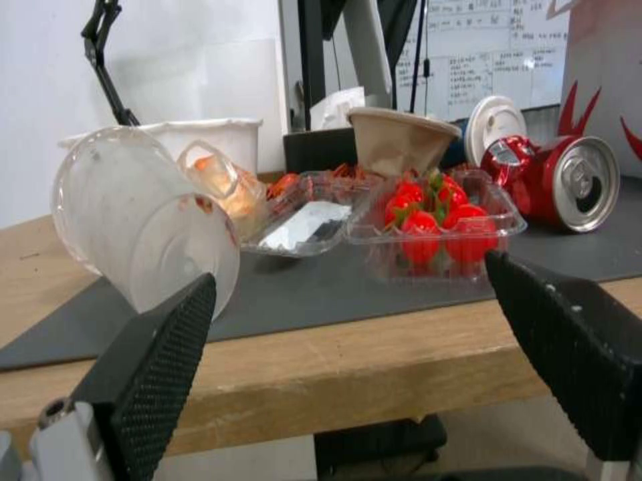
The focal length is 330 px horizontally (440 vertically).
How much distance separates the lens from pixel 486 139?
1.314 feet

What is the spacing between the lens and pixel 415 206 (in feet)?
0.81

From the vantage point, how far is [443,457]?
1.03m

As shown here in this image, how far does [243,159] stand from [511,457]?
109.5 centimetres

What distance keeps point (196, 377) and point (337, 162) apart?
0.54 meters

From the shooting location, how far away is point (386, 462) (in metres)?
1.03

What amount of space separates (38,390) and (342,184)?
0.963ft

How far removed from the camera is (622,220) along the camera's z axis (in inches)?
9.80

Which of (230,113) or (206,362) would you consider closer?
(206,362)

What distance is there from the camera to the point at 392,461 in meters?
1.03

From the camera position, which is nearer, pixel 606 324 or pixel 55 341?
pixel 606 324

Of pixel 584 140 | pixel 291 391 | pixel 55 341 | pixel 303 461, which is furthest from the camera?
pixel 303 461

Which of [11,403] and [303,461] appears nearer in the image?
[11,403]

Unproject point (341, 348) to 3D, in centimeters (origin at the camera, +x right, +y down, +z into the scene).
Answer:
(0.9, 3.4, 14.7)

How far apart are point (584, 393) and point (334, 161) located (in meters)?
0.59

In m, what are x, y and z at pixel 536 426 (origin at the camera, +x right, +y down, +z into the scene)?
(0.729, 0.456, 1.093)

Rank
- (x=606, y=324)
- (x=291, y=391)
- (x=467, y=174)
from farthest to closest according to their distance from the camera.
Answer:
(x=467, y=174)
(x=291, y=391)
(x=606, y=324)

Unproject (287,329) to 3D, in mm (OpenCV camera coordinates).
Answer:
(-17, 31, 166)

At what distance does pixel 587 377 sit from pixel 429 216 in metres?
0.13

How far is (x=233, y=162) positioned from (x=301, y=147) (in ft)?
0.98

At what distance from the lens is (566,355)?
8.0 centimetres

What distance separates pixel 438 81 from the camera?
2394 millimetres

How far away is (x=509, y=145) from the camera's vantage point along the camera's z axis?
329mm
